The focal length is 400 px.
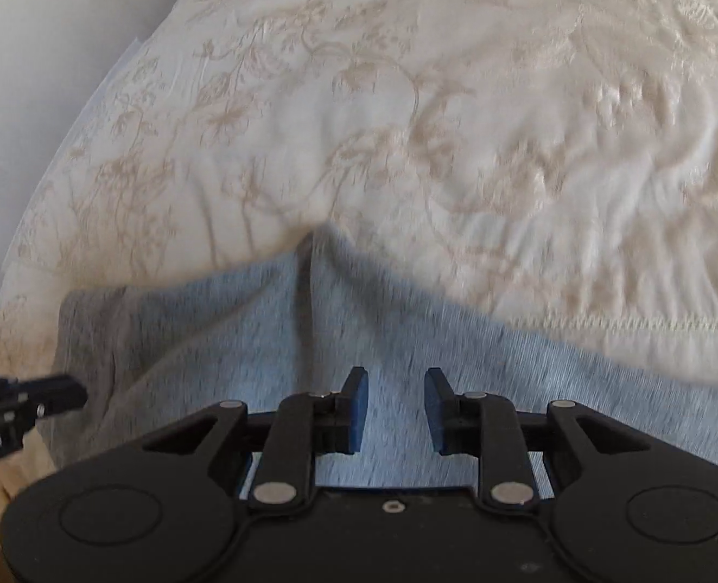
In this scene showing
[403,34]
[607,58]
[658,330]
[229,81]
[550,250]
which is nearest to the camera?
[658,330]

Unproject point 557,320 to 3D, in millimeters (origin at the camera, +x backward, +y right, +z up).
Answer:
(-188, 101, -15)

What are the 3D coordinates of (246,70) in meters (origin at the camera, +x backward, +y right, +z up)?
(-0.358, -0.121, 0.225)

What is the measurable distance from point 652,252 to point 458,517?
200mm

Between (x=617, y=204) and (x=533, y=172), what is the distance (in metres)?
0.055

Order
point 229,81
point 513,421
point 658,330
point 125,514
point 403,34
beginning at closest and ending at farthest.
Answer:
point 125,514
point 513,421
point 658,330
point 403,34
point 229,81

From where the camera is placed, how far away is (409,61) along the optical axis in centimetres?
28.4

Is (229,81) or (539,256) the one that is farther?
(229,81)

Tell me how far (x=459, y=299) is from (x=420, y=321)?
1.14 inches

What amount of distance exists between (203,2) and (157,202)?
1.512 feet

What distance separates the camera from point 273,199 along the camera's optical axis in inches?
10.98

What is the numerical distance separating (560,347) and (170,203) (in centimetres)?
32.0

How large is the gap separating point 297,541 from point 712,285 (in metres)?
0.232

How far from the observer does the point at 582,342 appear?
179 mm

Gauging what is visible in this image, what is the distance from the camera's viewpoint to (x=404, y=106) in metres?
0.268

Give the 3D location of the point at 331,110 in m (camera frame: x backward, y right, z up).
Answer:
(-0.292, -0.023, 0.141)

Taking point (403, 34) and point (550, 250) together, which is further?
point (403, 34)

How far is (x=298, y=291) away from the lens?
0.232m

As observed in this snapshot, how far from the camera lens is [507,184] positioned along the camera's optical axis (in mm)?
222

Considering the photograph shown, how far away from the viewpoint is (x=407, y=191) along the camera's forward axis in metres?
0.244

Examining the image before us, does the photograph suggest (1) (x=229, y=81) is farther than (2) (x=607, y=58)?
Yes

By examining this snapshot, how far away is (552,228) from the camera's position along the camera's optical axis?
204 mm

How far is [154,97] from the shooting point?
0.413 meters
